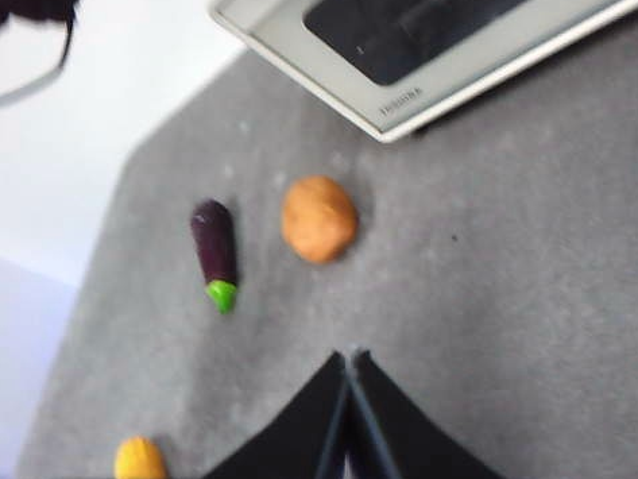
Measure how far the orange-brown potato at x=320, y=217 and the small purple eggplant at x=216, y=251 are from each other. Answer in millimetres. 194 millimetres
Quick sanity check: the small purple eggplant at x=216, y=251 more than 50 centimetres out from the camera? Yes
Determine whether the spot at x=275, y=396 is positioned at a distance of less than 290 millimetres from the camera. No
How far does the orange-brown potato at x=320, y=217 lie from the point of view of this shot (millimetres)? 492 millimetres
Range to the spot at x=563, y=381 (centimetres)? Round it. 32 centimetres
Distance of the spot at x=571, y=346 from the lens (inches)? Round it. 13 inches
